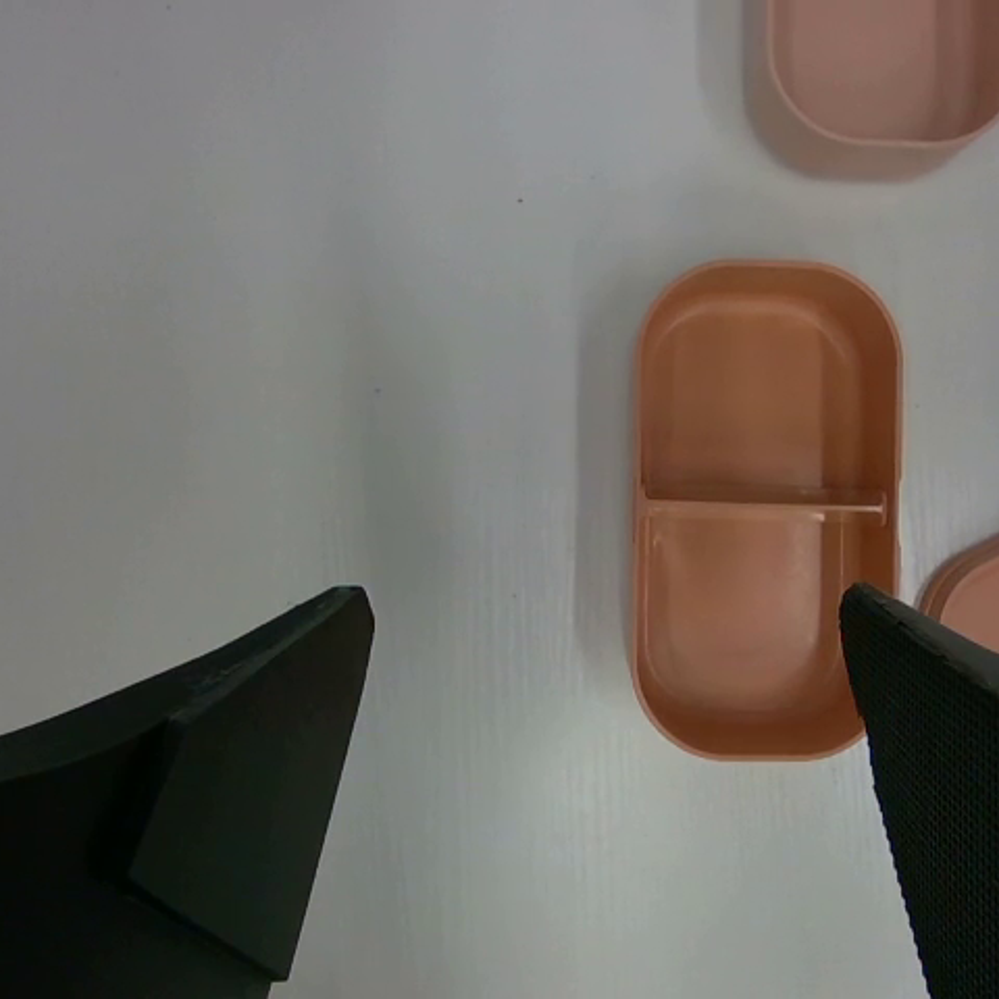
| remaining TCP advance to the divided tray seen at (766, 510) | 12.6 centimetres |
